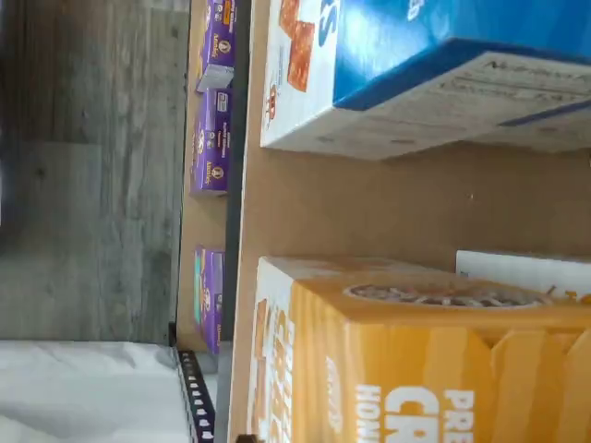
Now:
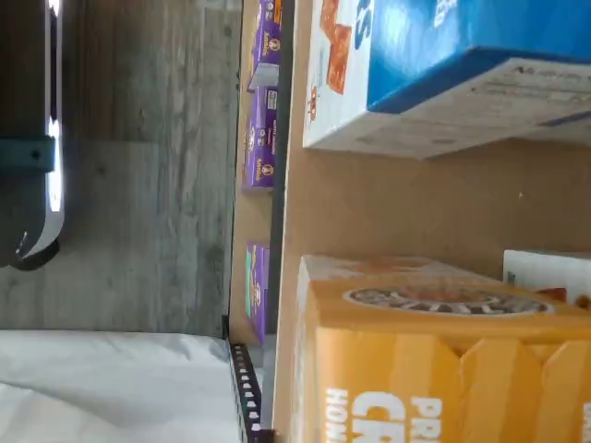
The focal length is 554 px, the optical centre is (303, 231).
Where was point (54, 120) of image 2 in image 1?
out of view
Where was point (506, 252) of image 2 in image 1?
[459, 253]
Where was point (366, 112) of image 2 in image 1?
[331, 108]
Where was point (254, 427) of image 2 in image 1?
[205, 435]
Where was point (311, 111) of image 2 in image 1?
[270, 110]
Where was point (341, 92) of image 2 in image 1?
[303, 90]
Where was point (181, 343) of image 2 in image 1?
[126, 352]
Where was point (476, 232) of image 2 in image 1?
[431, 233]
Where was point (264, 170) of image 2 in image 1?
[214, 173]
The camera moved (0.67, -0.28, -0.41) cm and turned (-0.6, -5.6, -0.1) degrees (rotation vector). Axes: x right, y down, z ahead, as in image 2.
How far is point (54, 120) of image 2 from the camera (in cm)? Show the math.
In image 1: out of view, so can't triangulate
Estimated depth: about 70.0 cm
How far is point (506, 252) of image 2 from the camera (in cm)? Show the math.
In image 1: (459, 253)
Lens distortion: small
Corrected for the turn = (459, 253) rotated by (0.6, 5.6, 0.1) degrees = (519, 248)
Disparity in x = 519 - 506 = 13 px
Pixels from centre = 519 - 303 = 216 px
Depth = (focal length * move right - pixels from centre * move ahead) / disparity = (554 * 0.67 - 216 * (-0.41)) / 13 = (371.18 - (-88.56)) / 13 = 459.74 / 13 = 35.4 cm
